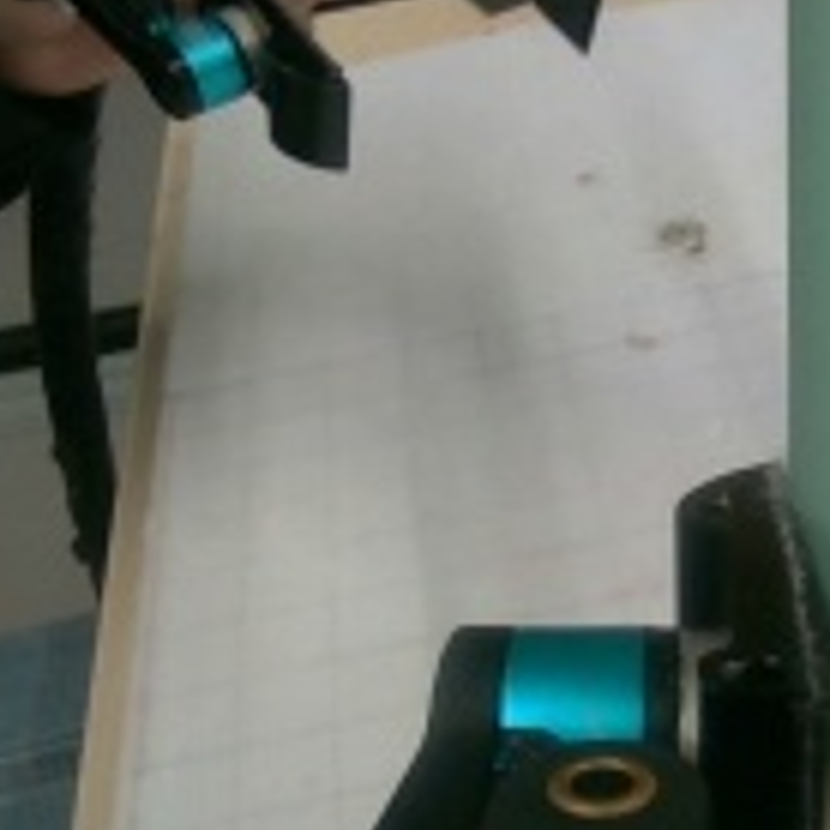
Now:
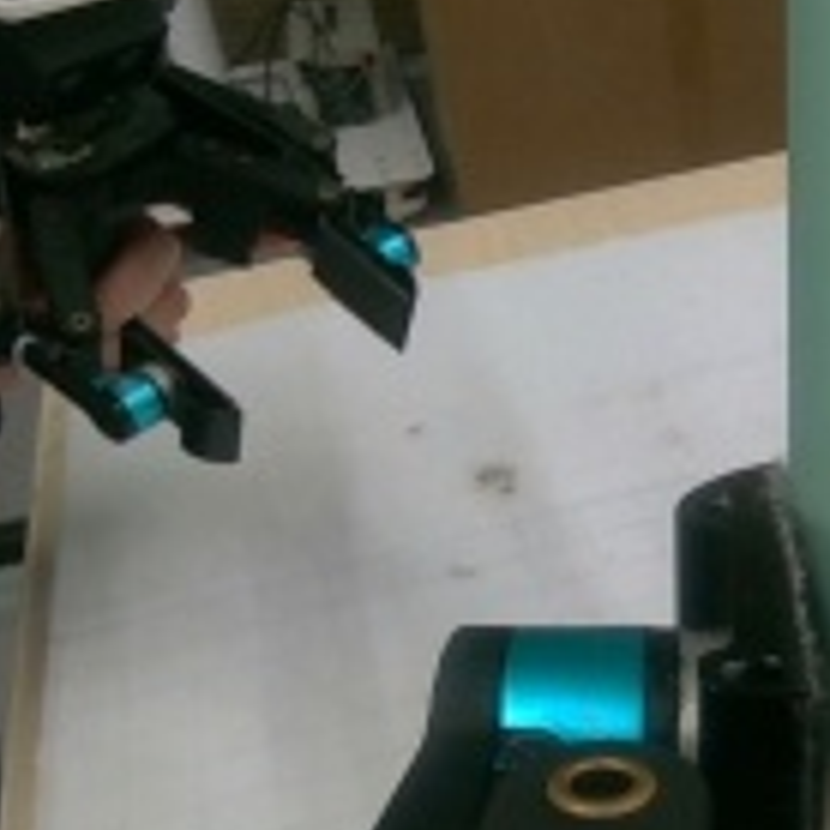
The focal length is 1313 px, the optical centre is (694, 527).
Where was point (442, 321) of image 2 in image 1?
[625, 53]
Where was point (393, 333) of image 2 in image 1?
[576, 26]
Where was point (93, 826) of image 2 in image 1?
[204, 613]
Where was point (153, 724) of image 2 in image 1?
[276, 499]
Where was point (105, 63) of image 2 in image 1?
out of view
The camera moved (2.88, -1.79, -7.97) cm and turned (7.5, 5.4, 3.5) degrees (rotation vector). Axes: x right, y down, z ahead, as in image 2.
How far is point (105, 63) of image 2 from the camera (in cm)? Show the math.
Match in image 1: out of view, so can't triangulate
Depth by eye ≈ 34.6 cm
